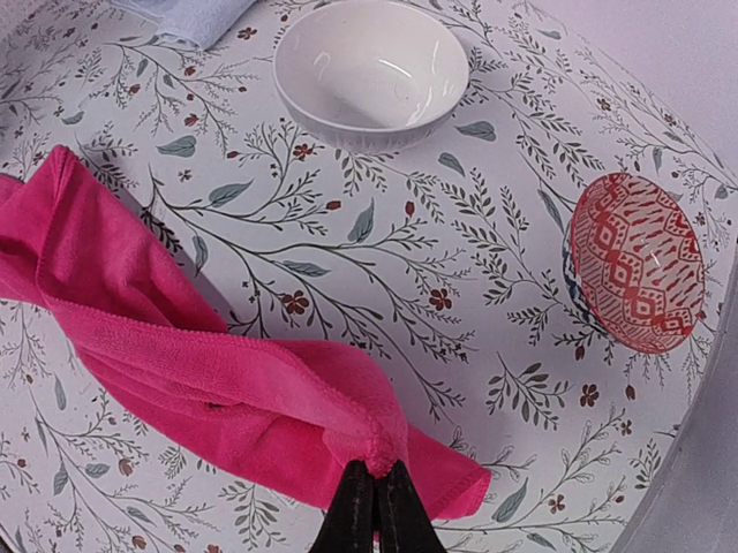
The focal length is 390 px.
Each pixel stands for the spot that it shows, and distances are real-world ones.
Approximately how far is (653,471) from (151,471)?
14.24 inches

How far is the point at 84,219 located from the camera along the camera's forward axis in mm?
223

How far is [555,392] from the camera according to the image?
23.4cm

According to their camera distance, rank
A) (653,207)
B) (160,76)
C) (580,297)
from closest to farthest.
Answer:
(580,297)
(653,207)
(160,76)

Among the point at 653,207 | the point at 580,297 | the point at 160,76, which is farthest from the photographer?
the point at 160,76

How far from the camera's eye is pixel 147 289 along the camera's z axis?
0.22 meters

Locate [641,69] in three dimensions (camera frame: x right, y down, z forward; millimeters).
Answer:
(277, -209, 298)

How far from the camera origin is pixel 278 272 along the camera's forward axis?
0.24 meters

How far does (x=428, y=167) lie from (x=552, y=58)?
0.19 m

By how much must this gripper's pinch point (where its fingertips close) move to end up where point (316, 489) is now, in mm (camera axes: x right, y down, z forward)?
(-33, 72, 110)

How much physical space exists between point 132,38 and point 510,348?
0.43m

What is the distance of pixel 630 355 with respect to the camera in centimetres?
24.2

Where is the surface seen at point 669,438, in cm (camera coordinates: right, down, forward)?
(23.5, 12.9, 22.9)

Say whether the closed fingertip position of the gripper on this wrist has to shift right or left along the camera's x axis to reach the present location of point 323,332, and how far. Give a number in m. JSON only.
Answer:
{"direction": "left", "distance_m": 0.030}

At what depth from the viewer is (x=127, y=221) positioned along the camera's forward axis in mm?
227

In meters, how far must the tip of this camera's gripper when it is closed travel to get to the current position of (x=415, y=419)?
0.14

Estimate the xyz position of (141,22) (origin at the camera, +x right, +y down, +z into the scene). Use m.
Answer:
(-0.231, -0.254, 0.292)

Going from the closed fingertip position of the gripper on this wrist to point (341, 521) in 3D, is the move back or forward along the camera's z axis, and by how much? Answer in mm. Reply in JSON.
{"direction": "back", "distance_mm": 28}

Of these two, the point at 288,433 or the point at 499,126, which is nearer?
the point at 288,433

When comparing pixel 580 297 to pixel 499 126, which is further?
pixel 499 126

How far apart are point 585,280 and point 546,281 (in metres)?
0.03

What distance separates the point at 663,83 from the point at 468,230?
0.946 feet

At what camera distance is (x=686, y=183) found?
0.28 meters

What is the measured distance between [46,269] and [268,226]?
16.4cm

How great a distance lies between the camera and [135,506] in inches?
7.86

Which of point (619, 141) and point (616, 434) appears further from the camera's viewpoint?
point (619, 141)

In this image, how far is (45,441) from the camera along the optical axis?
20.2cm
